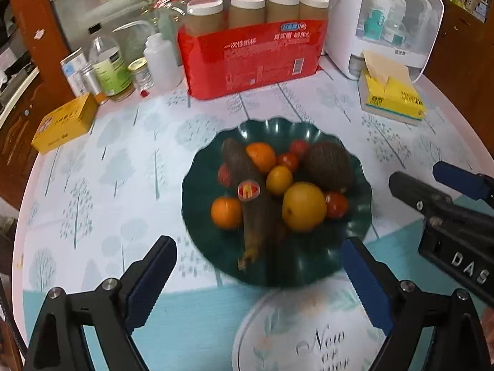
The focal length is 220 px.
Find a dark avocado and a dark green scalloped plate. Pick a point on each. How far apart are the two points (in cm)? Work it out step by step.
Dark avocado: at (328, 162), depth ≈ 24.9 cm
Dark green scalloped plate: at (218, 259), depth ≈ 22.6 cm
Difference in the image plane ≈ 16.4 cm
Depth difference = 24.9 - 22.6 = 2.3 cm
Distance = sqrt(difference in the image plane^2 + depth difference^2) = sqrt(16.4^2 + 2.3^2) = 16.6 cm
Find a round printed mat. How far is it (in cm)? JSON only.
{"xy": [308, 349], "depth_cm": 18.7}
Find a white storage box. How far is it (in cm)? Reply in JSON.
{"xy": [391, 14], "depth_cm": 34.1}
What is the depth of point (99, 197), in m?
0.29
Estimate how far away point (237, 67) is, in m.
0.35
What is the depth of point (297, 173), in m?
0.29
